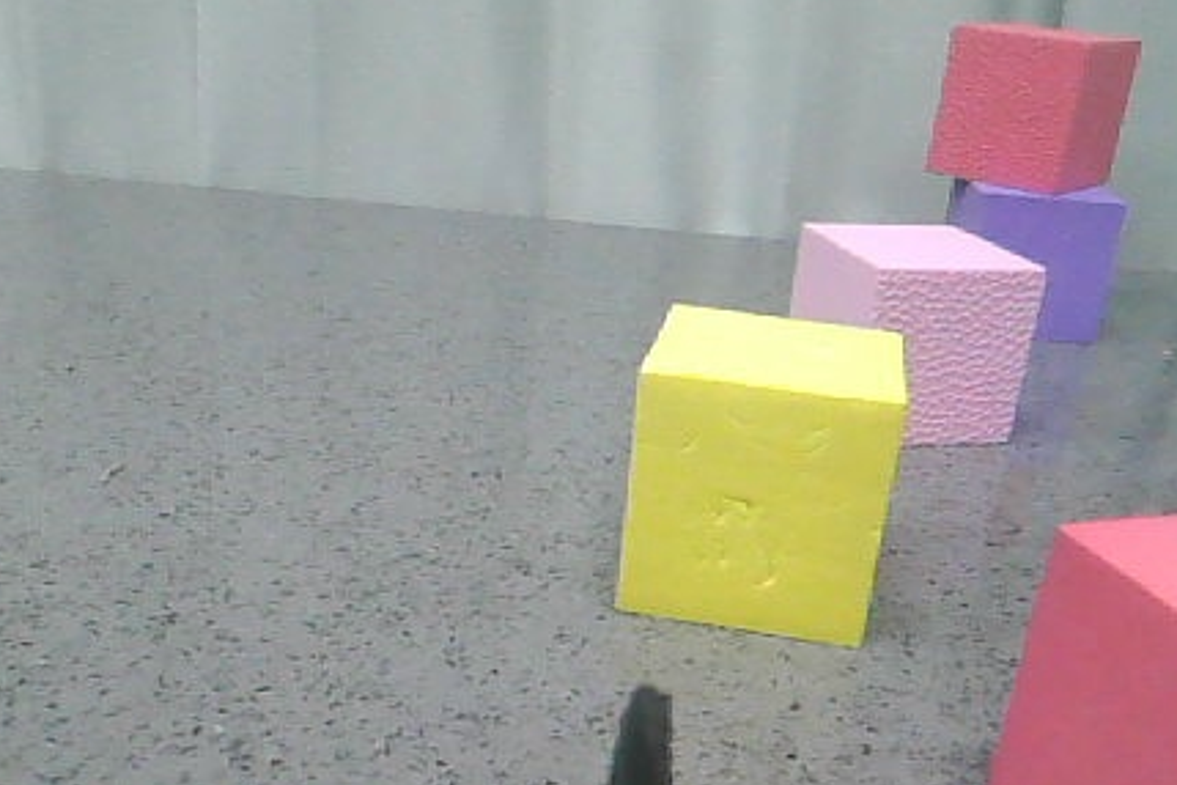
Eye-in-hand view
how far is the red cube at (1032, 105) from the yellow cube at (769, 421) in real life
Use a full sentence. A straight line from the yellow cube at (769, 421) to the red cube at (1032, 105) would be 33.2 cm long.
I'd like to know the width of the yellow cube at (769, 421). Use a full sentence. To fit around the yellow cube at (769, 421), the fingers should spread 5.9 cm.
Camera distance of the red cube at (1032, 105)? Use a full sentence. The estimated depth of the red cube at (1032, 105) from the camera is 55.7 cm.
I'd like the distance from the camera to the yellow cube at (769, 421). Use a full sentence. The camera depth at the yellow cube at (769, 421) is 30.1 cm.
